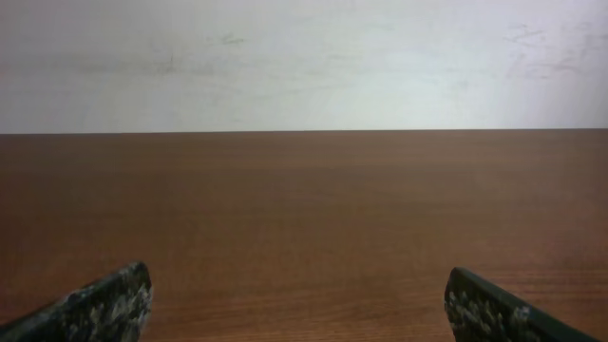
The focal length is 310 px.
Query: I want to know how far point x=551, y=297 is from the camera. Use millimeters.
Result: Around 298 mm.
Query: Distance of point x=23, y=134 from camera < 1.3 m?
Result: Yes.
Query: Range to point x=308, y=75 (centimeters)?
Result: Around 58.1 cm.
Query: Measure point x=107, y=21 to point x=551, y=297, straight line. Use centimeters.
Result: Around 71.1 cm.
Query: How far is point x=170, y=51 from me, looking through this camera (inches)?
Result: Around 21.2 in.
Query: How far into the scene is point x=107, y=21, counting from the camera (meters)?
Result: Around 0.507 m.
